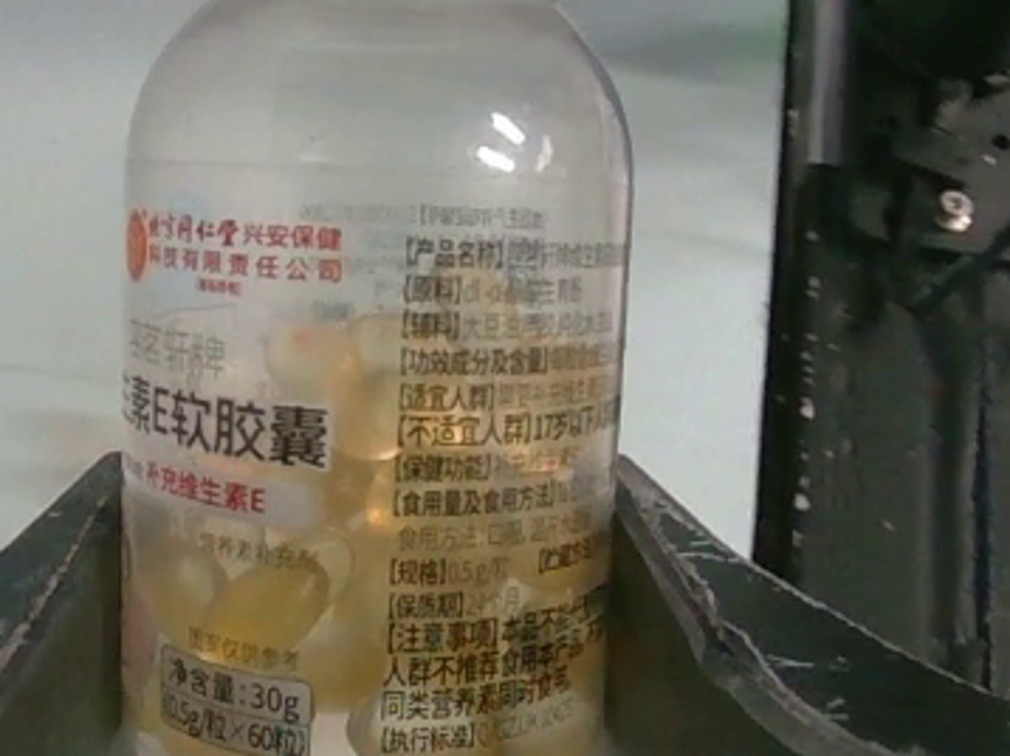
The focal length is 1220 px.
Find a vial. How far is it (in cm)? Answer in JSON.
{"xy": [373, 297], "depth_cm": 10.1}
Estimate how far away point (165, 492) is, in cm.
11.1
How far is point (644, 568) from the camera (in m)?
0.106
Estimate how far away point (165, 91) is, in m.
0.111
